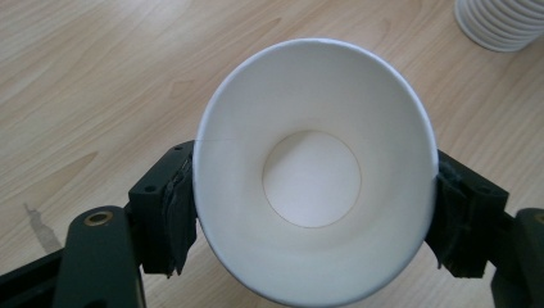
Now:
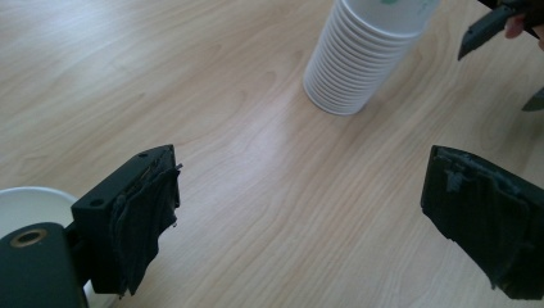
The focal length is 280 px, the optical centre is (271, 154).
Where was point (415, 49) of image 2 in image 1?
out of view
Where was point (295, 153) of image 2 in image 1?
[448, 93]
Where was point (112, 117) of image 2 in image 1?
[250, 43]
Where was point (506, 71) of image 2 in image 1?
out of view
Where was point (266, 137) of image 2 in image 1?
[414, 74]
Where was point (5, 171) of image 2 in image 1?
[159, 93]
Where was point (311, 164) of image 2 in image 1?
[466, 107]
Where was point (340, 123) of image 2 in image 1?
[500, 62]
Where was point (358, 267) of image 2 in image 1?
hidden
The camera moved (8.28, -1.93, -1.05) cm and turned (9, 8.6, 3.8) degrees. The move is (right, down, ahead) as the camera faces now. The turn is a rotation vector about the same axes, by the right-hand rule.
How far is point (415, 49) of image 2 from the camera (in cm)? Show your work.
Match in image 1: out of view, so can't triangulate
Depth ~ 35.9 cm
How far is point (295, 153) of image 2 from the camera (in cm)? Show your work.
Match in image 1: (448, 93)
Lens distortion: small
Corrected for the turn = (448, 93) rotated by (-9, -8.6, -3.8) degrees = (388, 132)
Shift in x = 388 - 295 = 93 px
Pixels from centre = 388 - 271 = 117 px
Depth = (focal length * move right - pixels from centre * move ahead) / shift = (280 * 8.28 - 117 * (-1.05)) / 93 = (2318.4 - (-122.85)) / 93 = 2441.25 / 93 = 26.2 cm
